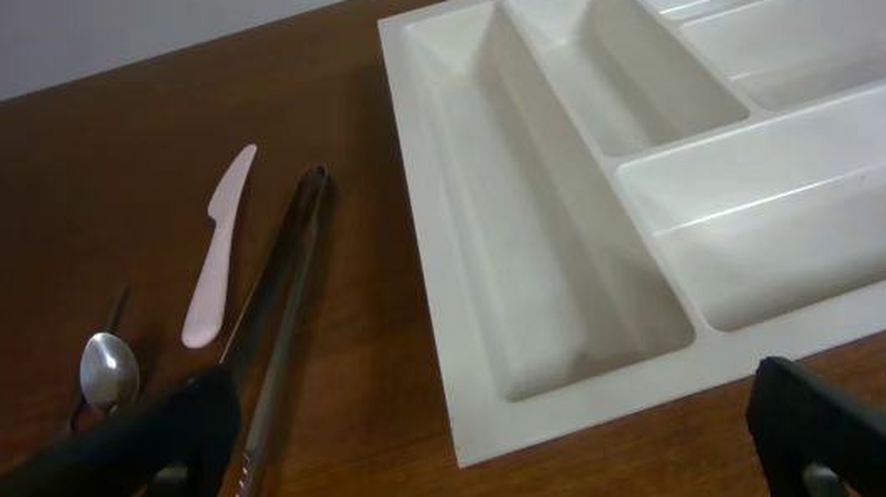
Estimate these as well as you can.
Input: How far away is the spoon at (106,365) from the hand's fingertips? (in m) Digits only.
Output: 0.255
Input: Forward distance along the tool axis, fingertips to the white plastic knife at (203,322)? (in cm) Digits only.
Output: 16.1
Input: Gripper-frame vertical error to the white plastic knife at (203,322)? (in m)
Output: 0.117 down
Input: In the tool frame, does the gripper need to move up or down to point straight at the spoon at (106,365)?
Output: down
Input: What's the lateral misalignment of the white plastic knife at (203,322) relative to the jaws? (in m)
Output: 0.159 left
